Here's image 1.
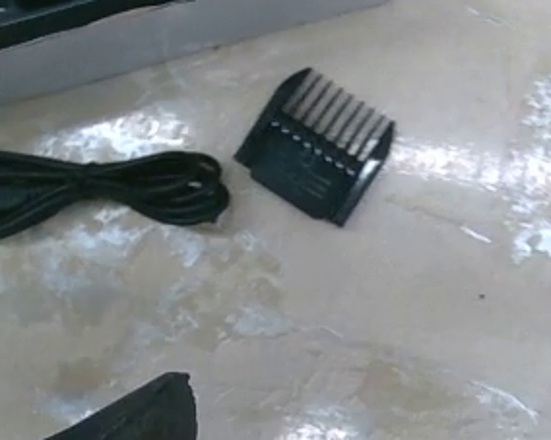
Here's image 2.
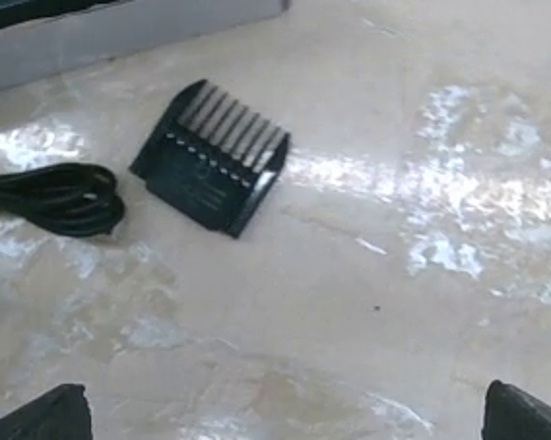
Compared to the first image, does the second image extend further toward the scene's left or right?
right
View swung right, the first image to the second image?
yes
